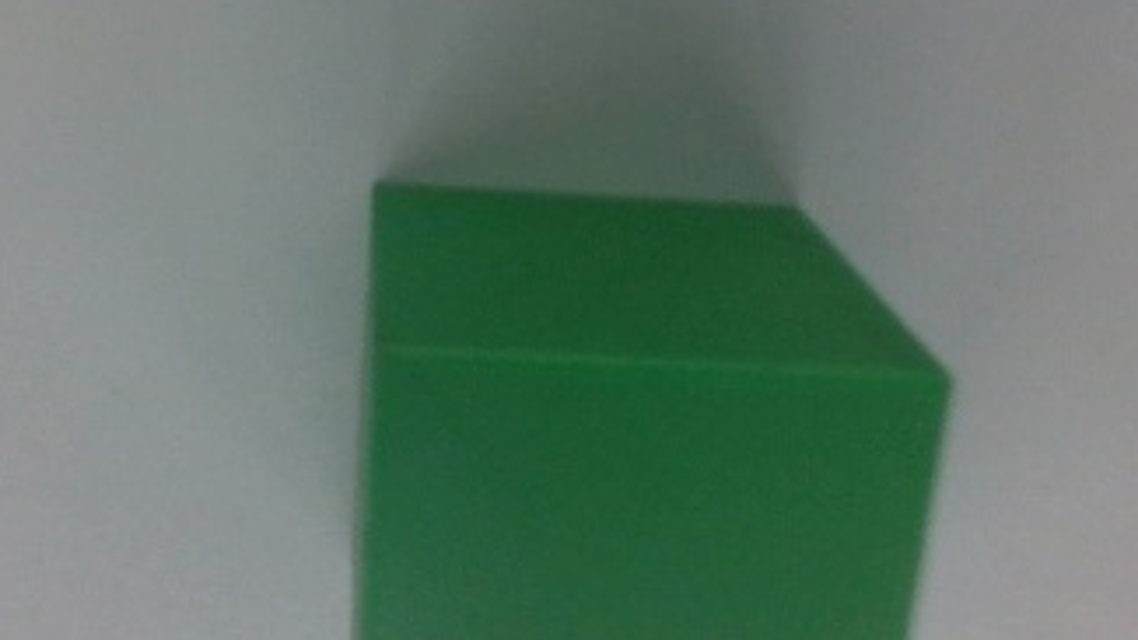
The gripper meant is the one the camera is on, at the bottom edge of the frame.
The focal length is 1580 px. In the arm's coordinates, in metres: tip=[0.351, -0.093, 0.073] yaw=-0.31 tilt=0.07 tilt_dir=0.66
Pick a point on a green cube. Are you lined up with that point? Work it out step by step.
Green cube: pixel (632, 522)
Going straight down, the gripper lands at: (513, 508)
Offset right in the picture ~ 0.010 m
Offset up in the picture ~ -0.002 m
Picture right, in the arm's axes = (cos(yaw), sin(yaw)) = (cos(-0.31), sin(-0.31)) = (0.952, -0.305)
Picture up, in the arm's axes = (-sin(yaw), cos(yaw)) = (0.305, 0.952)
Move = offset right * picture right + offset up * picture up = 0.010 * (0.952, -0.305) + (-0.002) * (0.305, 0.952) = (0.009, -0.005) m
Goal = tip + move = (0.351, -0.093) + (0.009, -0.005) = (0.360, -0.098) m
Length of the move = sqrt(0.009**2 + (-0.005)**2) = 0.010 m
Lined up (within 0.02 m)? 0.010 < 0.02, so yes
